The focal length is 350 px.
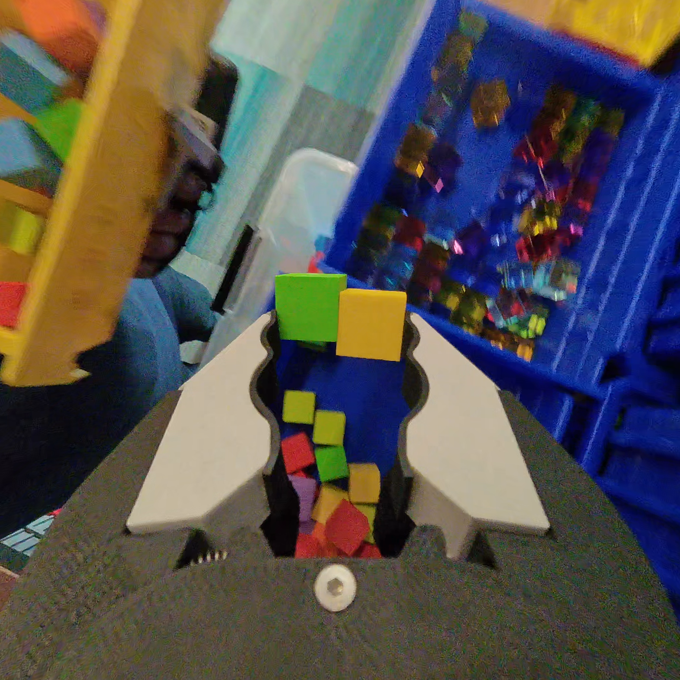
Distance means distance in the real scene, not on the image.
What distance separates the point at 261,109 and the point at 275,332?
181.4cm

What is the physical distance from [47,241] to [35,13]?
12.8 centimetres

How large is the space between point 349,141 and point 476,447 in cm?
174.5

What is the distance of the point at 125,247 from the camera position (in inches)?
8.85

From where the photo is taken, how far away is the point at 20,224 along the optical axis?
0.213 m

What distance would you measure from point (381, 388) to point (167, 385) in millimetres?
321

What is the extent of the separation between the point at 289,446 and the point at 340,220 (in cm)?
18.5

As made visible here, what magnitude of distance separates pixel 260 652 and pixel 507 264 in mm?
333

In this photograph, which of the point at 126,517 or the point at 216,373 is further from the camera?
the point at 216,373

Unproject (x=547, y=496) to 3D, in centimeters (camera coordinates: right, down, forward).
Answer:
(4.0, 3.0, 6.5)

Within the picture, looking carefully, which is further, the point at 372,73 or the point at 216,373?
the point at 372,73

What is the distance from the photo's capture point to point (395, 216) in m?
0.289

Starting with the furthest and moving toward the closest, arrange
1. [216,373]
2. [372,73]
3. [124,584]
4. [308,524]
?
[372,73] > [308,524] > [216,373] > [124,584]

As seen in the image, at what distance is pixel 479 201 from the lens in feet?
1.124

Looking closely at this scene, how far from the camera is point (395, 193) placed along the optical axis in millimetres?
313

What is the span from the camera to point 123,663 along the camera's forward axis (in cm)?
4.1

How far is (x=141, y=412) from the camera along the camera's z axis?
1.347ft

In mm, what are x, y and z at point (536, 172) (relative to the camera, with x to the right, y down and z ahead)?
(184, -155, 329)

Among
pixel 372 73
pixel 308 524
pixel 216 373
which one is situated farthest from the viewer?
pixel 372 73

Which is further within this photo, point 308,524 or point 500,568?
point 308,524

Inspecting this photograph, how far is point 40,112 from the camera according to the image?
0.191 meters

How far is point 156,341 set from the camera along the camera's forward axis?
18.14 inches

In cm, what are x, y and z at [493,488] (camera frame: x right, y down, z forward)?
(3.0, 2.9, 6.7)
